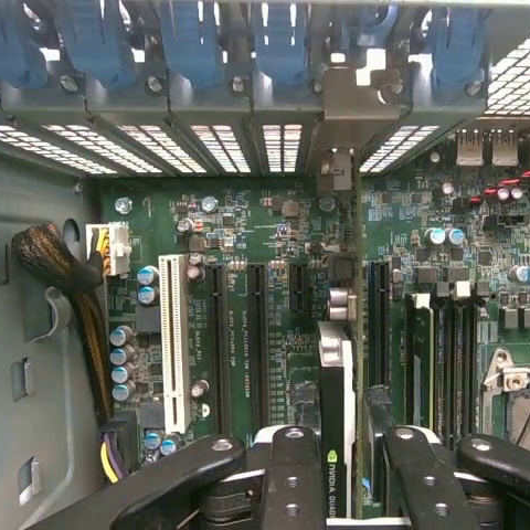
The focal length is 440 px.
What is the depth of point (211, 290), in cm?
21.6
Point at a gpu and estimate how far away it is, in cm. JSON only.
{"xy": [338, 420], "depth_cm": 15.4}
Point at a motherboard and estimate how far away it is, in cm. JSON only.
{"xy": [498, 236], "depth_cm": 23.1}
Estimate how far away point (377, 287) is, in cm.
21.9
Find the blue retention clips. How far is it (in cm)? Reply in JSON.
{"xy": [283, 38], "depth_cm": 9.6}
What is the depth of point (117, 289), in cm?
21.7
